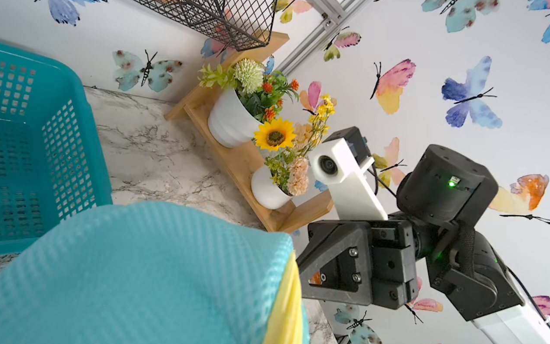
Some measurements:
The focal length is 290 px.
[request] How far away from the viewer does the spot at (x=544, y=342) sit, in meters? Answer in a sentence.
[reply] The estimated depth of the spot at (x=544, y=342) from the camera is 0.295 meters.
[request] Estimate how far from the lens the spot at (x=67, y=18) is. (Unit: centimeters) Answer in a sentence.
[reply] The spot at (x=67, y=18) is at a depth of 47.8 centimeters.
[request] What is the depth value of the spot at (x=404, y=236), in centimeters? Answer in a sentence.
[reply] Relative to the camera, the spot at (x=404, y=236) sits at a depth of 23.5 centimeters.
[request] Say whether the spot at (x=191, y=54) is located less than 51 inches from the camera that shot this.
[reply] yes
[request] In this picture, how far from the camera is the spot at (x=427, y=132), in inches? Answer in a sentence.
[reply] The z-distance from the camera to the spot at (x=427, y=132) is 27.7 inches.
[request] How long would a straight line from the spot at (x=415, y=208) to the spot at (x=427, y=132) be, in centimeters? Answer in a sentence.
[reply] The Euclidean distance from the spot at (x=415, y=208) to the spot at (x=427, y=132) measures 48.9 centimeters.
